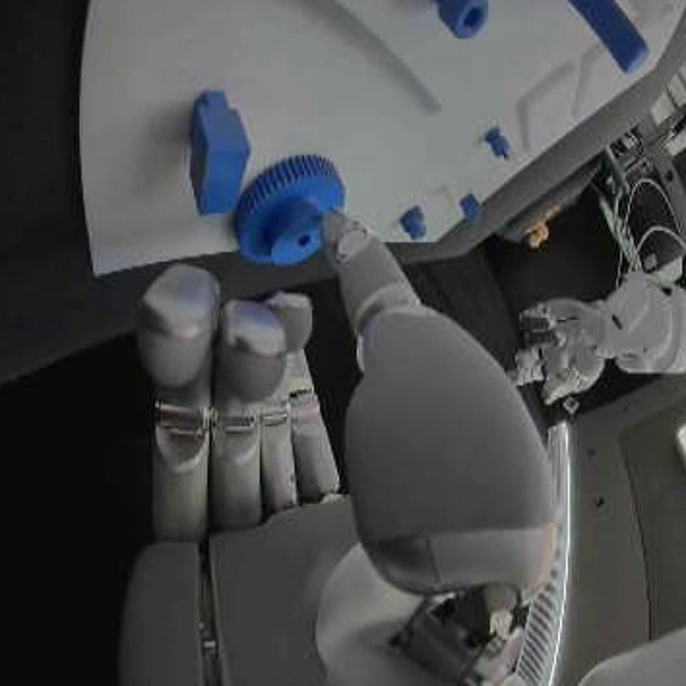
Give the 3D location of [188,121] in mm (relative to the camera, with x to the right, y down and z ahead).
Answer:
(-50, -58, 65)

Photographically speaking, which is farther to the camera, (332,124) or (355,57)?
(332,124)

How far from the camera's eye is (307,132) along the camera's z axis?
0.097 metres

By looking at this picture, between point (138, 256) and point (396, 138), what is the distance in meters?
0.139

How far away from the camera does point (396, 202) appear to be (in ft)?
0.640

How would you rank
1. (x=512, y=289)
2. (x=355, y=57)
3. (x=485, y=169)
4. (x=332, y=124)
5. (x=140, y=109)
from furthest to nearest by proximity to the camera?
1. (x=512, y=289)
2. (x=485, y=169)
3. (x=332, y=124)
4. (x=355, y=57)
5. (x=140, y=109)

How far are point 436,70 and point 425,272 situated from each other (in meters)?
1.341

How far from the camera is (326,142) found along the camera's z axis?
107 mm

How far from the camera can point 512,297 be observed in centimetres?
243.2

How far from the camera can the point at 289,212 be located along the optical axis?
0.111 m

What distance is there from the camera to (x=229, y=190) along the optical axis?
2.64 inches

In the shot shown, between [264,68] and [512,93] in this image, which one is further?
[512,93]

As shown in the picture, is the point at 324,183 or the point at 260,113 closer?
the point at 260,113

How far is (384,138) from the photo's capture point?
0.399 ft

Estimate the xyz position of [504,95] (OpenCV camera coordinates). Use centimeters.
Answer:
(10.2, -12.6, 12.0)

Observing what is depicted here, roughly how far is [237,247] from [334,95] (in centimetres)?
8.5

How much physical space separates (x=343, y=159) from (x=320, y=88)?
0.044 m

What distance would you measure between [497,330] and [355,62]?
7.410ft

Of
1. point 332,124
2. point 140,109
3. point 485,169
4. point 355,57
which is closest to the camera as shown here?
point 140,109

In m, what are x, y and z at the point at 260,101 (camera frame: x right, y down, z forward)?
(-0.028, -0.067, 0.074)

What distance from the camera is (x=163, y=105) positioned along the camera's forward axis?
0.055 meters

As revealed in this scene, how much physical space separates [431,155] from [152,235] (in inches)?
6.66

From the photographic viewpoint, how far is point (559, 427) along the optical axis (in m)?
2.213
